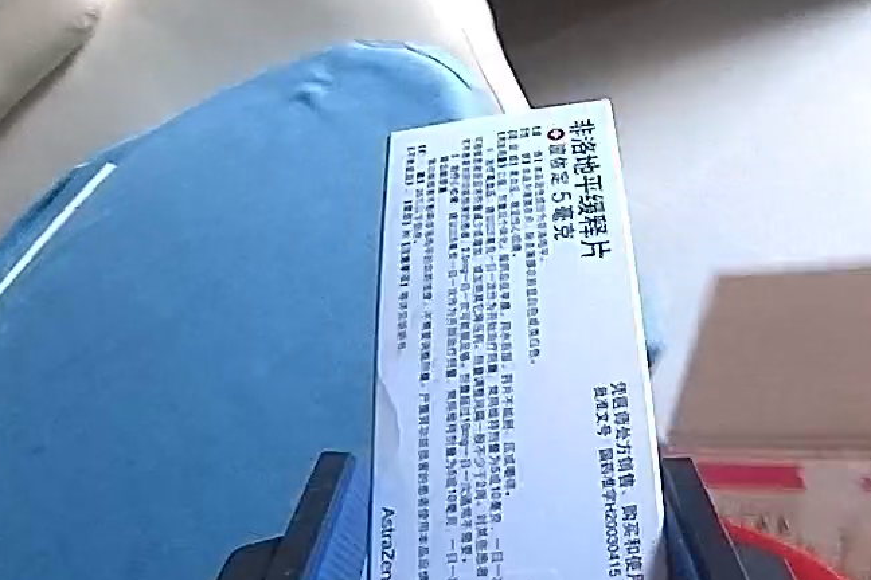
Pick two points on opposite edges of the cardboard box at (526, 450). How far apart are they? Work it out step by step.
Real span ≈ 4.1 cm
Endpoints: (374, 461), (654, 441)
Apparent span = √((654 − 374)² + (461 − 441)²) = 281 px
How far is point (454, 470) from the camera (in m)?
0.116
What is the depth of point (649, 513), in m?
0.108
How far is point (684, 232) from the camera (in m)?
1.235
